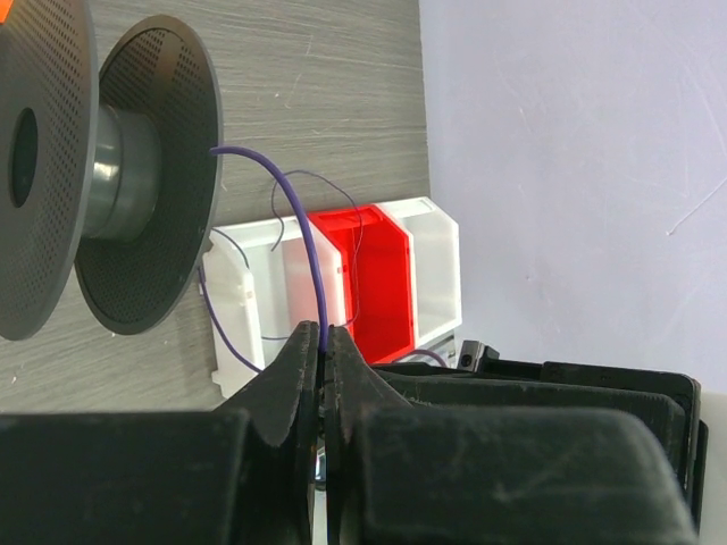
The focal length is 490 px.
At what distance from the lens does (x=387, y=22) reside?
2.171 feet

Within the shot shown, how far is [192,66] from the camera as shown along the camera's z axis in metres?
0.258

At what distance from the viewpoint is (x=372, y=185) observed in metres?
0.656

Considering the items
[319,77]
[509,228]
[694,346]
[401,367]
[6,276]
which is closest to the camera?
[401,367]

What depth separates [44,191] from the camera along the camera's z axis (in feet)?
0.723

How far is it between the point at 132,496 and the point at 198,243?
23.0 centimetres

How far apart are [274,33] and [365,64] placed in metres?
0.154

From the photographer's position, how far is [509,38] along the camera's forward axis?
0.684 meters

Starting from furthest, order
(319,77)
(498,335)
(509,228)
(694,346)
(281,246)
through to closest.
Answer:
(498,335)
(509,228)
(694,346)
(319,77)
(281,246)

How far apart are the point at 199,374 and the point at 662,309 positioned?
57.0cm

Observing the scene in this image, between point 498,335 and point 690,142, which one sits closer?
point 690,142

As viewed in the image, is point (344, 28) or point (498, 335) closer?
point (344, 28)

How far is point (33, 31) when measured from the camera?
243 mm

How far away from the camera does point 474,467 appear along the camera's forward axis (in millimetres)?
32

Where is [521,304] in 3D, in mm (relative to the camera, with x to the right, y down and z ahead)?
(237, 49, 758)

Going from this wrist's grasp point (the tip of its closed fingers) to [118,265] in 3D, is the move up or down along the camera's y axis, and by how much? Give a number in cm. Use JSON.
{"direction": "up", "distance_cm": 2.3}

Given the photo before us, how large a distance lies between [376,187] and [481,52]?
9.95 inches

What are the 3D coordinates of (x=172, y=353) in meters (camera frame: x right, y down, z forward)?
(-0.177, 0.075, 0.441)

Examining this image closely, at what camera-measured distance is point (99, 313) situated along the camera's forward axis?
31.5 centimetres

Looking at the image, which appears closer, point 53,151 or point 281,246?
point 53,151

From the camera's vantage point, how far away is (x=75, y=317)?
37.1 centimetres

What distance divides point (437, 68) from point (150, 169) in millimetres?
588

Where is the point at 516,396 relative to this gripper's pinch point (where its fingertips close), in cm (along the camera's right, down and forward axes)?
(6.3, 2.2, 1.5)

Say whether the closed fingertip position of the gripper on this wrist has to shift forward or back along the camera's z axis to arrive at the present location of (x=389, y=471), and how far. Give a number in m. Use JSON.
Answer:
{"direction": "back", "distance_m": 0.117}

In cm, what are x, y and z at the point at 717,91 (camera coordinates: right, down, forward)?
(39.0, -20.0, 57.0)

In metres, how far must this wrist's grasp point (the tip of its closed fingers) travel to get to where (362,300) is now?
0.480

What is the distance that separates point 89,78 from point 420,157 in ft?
1.943
